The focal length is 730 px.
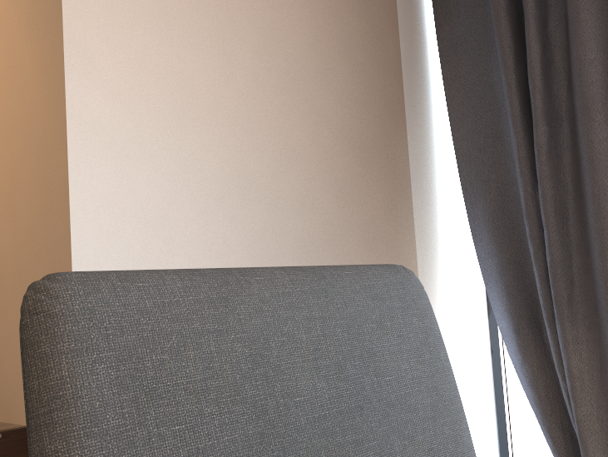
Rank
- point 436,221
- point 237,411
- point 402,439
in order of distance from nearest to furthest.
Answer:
point 237,411
point 402,439
point 436,221

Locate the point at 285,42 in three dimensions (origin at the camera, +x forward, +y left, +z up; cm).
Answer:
(231, 5, 58)

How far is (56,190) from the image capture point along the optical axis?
179 cm

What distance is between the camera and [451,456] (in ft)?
2.01

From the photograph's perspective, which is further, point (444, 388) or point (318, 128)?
point (318, 128)

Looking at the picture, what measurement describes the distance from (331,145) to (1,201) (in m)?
0.98

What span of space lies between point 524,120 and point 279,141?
99 centimetres

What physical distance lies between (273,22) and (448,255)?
1132 mm

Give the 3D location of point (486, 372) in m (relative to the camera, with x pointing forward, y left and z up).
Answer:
(2.93, -0.75, -0.59)

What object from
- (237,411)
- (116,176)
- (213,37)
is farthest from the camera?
(213,37)

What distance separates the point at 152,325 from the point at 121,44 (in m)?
1.53

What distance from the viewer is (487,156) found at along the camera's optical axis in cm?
284

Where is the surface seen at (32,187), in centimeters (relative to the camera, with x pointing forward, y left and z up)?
(189, 66, 10)

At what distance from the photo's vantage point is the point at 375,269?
0.66 m

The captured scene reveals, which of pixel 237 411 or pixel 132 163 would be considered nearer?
pixel 237 411

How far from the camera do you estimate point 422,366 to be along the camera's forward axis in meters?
0.63

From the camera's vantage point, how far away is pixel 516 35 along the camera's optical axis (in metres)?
2.70

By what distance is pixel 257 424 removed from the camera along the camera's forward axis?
502 mm

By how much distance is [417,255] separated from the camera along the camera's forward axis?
105 inches

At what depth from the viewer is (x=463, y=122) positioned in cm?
289

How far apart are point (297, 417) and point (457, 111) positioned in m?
2.53

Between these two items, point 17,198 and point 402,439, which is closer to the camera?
point 402,439

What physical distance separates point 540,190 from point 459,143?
456 mm
